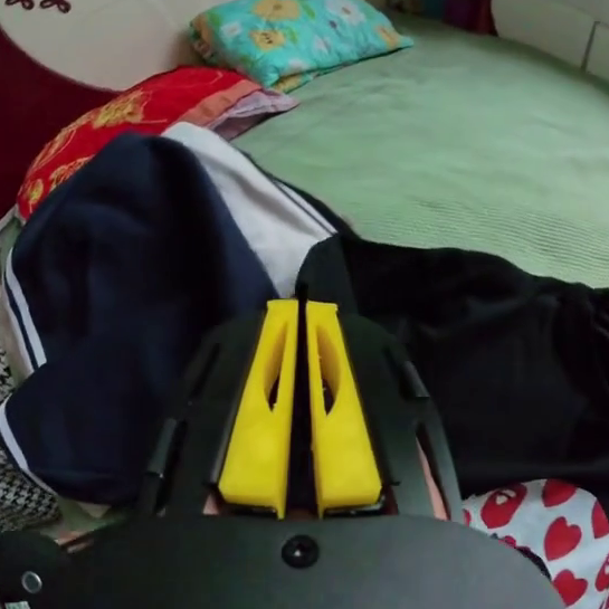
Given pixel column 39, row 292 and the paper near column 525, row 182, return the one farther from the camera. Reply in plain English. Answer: This photo doesn't show any paper.
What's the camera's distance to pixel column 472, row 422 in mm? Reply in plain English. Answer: From where the picture was taken, pixel column 472, row 422 is about 226 mm away.
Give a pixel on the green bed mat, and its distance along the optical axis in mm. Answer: column 532, row 151, 397 mm
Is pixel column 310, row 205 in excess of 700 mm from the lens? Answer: no
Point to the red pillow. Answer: column 130, row 106
